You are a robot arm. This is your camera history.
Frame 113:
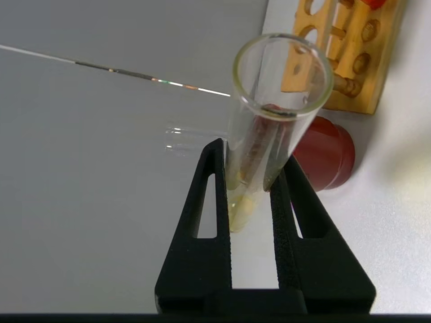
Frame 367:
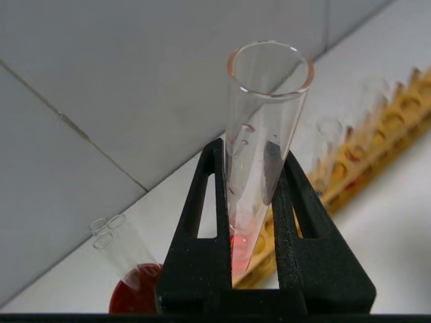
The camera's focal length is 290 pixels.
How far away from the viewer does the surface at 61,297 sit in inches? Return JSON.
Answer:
{"answer_in": 16.6}
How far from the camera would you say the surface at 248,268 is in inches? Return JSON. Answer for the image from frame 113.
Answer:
{"answer_in": 16.5}
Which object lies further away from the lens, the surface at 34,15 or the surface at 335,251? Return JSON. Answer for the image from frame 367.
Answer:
{"answer": "surface at 34,15"}
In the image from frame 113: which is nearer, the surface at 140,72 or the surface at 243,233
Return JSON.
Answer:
{"answer": "surface at 140,72"}
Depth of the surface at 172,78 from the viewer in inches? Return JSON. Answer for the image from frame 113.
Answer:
{"answer_in": 15.5}
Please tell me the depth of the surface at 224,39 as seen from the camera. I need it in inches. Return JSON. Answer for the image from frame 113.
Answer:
{"answer_in": 16.1}
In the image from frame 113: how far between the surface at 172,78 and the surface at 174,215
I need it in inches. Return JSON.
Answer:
{"answer_in": 8.1}
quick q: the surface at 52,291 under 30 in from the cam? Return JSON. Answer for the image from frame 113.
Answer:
{"answer": true}
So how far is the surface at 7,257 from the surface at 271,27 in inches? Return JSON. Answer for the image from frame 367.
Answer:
{"answer_in": 18.8}
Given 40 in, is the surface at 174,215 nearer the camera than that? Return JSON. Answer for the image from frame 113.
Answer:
{"answer": true}
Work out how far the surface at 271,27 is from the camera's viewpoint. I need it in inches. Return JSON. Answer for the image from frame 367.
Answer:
{"answer_in": 15.8}
